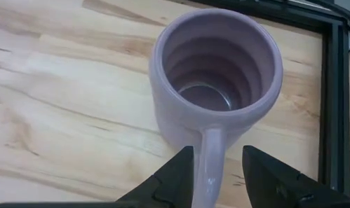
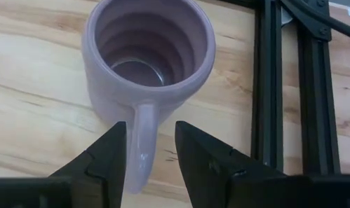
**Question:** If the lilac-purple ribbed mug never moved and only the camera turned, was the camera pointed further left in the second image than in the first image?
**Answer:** no

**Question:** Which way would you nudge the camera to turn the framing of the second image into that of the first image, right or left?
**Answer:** left

